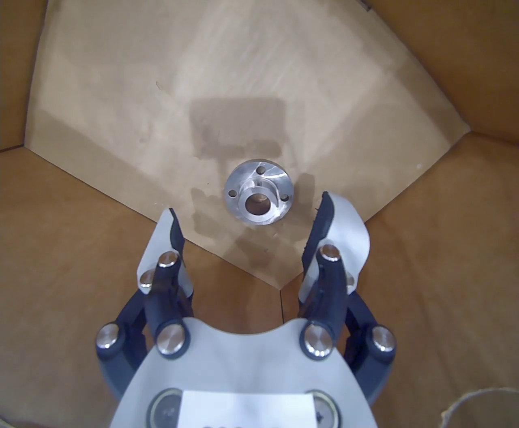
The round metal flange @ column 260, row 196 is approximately 6 cm in width.
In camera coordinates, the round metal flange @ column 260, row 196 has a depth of 15 cm.
